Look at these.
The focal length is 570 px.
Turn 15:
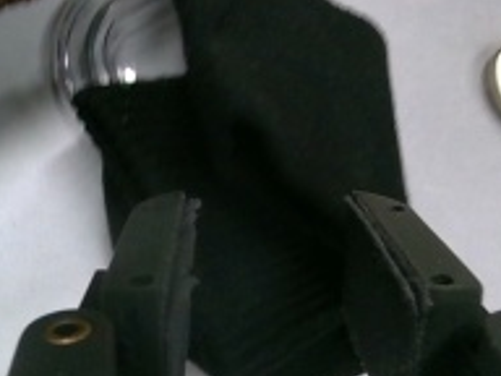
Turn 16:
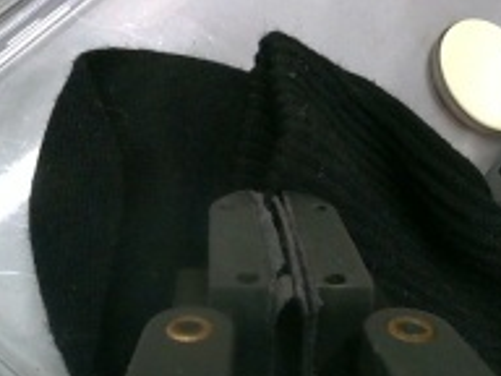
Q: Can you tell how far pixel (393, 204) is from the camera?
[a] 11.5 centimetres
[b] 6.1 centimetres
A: [a]
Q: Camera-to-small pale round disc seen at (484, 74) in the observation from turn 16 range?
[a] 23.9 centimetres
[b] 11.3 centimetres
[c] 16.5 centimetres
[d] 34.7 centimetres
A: [c]
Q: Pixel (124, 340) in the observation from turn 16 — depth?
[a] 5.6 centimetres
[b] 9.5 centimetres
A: [b]
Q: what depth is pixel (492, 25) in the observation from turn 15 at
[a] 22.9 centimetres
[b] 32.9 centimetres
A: [a]
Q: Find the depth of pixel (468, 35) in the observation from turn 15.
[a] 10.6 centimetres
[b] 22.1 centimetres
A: [b]
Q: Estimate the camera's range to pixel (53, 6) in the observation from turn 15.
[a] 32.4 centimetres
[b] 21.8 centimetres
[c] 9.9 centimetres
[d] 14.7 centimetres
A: [d]
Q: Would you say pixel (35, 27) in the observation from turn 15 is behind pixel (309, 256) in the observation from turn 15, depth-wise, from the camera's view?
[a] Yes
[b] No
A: [a]
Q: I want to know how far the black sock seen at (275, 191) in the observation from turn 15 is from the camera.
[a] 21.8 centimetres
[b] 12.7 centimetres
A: [b]
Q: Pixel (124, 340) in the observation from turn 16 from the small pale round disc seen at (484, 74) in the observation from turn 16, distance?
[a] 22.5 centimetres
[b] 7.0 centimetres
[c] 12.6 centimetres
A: [c]
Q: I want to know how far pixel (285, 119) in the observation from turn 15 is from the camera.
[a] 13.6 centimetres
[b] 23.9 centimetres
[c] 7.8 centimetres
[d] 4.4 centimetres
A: [a]
